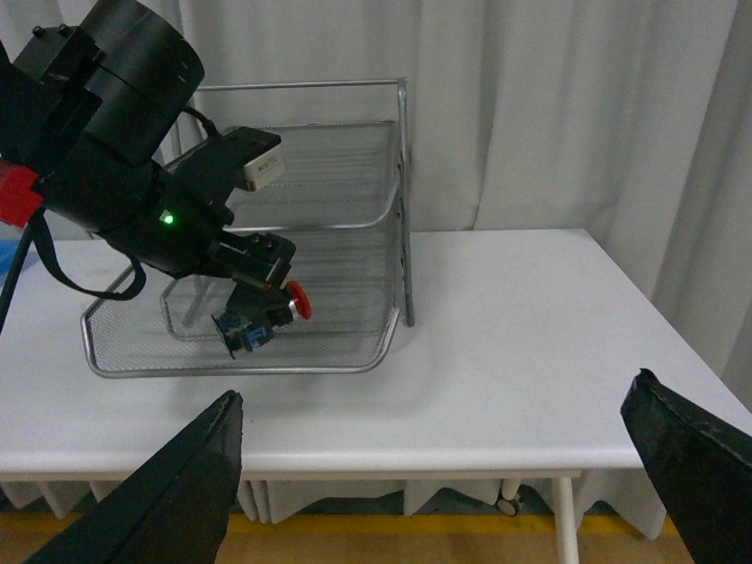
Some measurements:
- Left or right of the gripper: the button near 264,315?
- From what I can see, left.
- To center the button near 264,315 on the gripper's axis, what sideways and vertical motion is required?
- It's 96 millimetres to the left and 132 millimetres down in the gripper's frame.
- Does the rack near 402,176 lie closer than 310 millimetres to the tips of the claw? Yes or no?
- No
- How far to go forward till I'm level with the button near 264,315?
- Close to 230 millimetres.
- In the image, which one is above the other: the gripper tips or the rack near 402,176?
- In the image, the rack near 402,176 is above the gripper tips.
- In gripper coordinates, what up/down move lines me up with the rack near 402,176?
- The gripper's vertical error to the rack near 402,176, expressed in its own frame, is 74 millimetres down.
